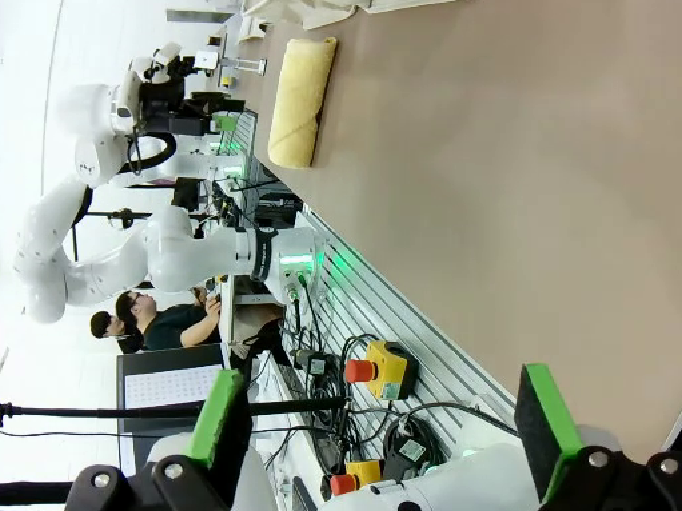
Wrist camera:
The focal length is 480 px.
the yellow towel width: 7.7 centimetres
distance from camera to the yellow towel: 73.4 centimetres
